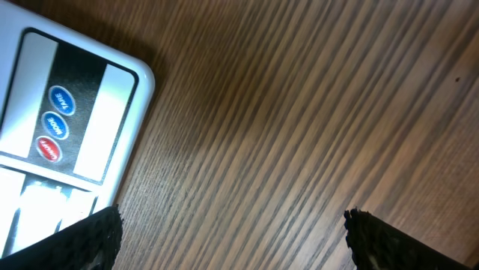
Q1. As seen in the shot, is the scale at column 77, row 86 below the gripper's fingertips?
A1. no

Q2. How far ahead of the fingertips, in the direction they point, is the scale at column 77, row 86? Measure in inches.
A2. 2.0 inches

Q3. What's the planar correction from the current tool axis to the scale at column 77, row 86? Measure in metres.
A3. left: 0.082 metres; up: 0.041 metres

